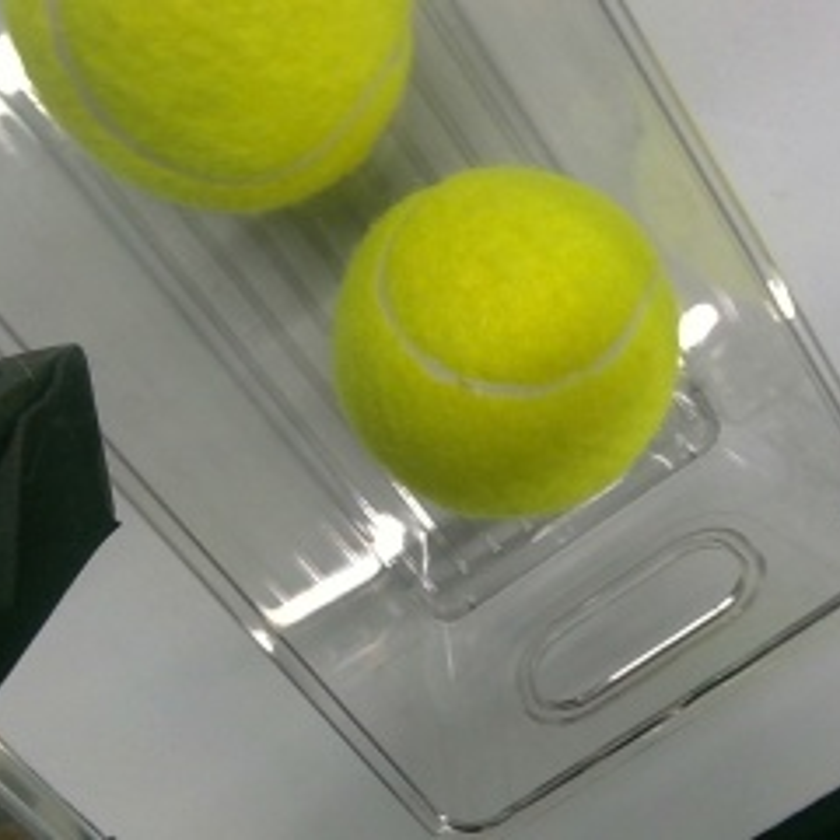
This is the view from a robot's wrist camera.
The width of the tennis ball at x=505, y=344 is 5.7 cm.
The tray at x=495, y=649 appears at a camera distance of 20.9 cm.
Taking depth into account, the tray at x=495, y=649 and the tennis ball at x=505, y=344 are 12.1 cm apart.
